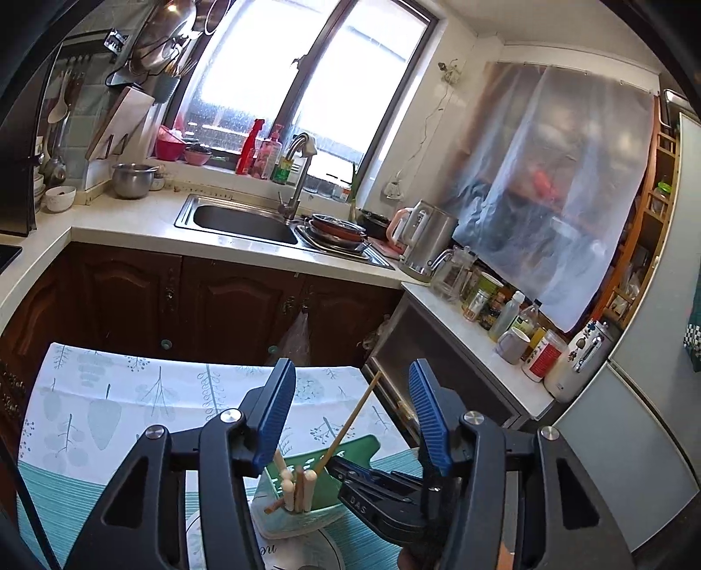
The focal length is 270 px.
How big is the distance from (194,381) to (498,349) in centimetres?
79.0

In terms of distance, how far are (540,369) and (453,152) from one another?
1161 millimetres

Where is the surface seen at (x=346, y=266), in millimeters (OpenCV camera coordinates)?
(-5, -96, 843)

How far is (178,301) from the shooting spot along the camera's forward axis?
62.7 centimetres

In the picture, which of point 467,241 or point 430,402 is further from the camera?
point 467,241

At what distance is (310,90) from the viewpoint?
47.56 inches

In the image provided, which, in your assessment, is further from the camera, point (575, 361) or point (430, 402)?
point (575, 361)

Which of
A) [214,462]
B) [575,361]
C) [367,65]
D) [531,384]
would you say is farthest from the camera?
[367,65]

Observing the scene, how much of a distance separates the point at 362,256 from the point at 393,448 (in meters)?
0.717

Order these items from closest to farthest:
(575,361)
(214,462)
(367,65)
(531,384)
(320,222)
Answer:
(214,462) → (575,361) → (531,384) → (320,222) → (367,65)

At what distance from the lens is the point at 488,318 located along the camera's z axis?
84.8 centimetres

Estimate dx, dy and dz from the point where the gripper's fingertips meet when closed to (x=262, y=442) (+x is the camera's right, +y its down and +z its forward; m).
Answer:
(-0.025, 0.008, -0.062)

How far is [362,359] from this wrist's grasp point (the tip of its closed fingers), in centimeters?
104.1

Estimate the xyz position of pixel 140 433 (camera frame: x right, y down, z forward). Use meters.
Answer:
(-0.279, 0.183, 0.247)

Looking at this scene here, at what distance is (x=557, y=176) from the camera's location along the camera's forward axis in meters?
0.740

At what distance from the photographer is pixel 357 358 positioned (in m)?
1.129

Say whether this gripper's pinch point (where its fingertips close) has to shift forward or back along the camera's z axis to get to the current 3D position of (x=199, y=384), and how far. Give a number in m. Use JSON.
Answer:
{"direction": "forward", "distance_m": 0.244}

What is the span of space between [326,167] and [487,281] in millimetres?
985

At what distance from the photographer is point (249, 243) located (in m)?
0.693

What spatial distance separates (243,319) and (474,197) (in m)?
1.061

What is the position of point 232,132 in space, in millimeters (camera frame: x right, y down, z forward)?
(-659, -942, 1229)

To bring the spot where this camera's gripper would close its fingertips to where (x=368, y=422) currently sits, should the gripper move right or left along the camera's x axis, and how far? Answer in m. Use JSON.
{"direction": "right", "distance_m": 0.037}

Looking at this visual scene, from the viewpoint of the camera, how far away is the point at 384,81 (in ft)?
4.114

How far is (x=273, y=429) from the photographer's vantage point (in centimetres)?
7.9

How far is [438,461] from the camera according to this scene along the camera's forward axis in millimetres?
67

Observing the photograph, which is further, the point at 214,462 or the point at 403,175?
the point at 403,175

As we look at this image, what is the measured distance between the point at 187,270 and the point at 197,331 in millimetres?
203
